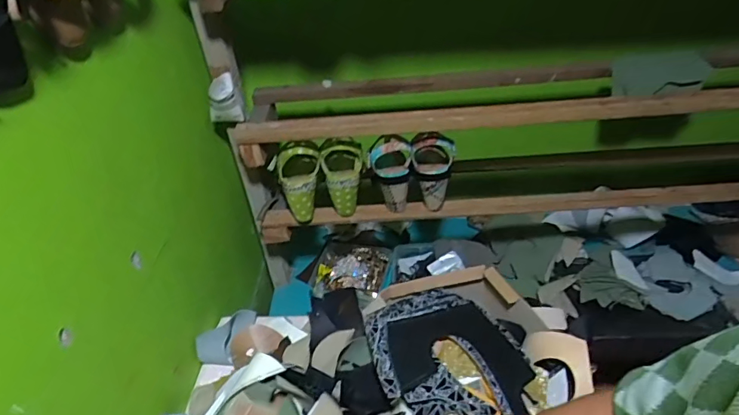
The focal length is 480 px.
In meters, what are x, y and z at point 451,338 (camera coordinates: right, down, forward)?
(0.116, 0.186, 0.679)

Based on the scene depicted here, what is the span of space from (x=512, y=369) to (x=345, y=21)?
0.871 metres

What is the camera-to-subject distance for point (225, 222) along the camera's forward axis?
1011 millimetres

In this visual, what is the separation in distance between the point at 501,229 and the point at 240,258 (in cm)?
62.1

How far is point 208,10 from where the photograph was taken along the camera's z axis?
0.747 meters

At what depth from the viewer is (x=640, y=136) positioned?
1149 mm

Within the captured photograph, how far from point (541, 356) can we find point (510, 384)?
0.059 meters

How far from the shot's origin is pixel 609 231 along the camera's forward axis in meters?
1.236

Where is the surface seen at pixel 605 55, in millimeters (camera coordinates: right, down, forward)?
(499, -322, 1012)

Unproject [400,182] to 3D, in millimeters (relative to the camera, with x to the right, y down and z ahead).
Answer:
(57, -46, 888)

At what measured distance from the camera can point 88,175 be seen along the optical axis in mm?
580

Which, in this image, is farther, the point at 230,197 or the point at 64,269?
the point at 230,197

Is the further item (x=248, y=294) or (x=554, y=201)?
(x=248, y=294)

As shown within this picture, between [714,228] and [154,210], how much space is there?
4.277 feet

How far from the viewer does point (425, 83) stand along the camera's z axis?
975 millimetres

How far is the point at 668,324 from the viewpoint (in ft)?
3.221

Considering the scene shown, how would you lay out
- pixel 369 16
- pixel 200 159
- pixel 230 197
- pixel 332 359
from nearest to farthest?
pixel 332 359 → pixel 200 159 → pixel 230 197 → pixel 369 16

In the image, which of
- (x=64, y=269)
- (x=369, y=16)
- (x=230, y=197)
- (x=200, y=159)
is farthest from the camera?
(x=369, y=16)

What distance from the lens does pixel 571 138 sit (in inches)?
45.56

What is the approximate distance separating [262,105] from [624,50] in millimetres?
772

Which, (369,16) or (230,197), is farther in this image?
(369,16)

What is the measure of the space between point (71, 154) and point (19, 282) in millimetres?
165

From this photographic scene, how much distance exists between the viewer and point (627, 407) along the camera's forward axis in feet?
1.329
